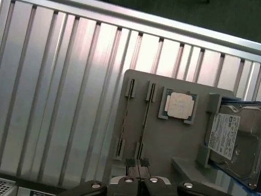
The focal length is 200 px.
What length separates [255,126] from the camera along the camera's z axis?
0.794ft

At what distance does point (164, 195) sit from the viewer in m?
0.089

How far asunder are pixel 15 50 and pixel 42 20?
0.076m

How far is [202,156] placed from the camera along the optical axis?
1.143ft

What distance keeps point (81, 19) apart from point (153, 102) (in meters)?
0.201

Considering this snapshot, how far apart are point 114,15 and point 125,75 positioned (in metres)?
0.112

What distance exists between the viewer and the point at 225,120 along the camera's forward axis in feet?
1.011

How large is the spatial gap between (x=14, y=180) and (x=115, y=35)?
32.4 centimetres

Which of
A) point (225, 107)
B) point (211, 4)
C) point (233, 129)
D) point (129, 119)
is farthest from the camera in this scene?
point (211, 4)

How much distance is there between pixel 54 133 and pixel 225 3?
4.277ft

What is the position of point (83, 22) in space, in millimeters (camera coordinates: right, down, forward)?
(-86, -140, 371)

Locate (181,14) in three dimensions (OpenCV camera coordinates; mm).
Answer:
(309, -506, 1221)

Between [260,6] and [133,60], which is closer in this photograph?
[133,60]

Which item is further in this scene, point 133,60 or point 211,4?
point 211,4

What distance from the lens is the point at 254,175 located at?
0.751ft

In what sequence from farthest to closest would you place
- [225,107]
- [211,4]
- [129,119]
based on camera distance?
[211,4]
[129,119]
[225,107]

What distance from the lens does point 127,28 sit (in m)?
0.376

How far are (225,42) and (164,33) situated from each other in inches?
4.63

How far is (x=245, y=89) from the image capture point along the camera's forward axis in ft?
1.257

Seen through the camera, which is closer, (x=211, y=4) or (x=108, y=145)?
(x=108, y=145)

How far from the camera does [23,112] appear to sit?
0.363 metres

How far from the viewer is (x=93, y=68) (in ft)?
1.216

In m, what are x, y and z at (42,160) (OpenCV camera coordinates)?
(-0.163, 0.115, 0.364)
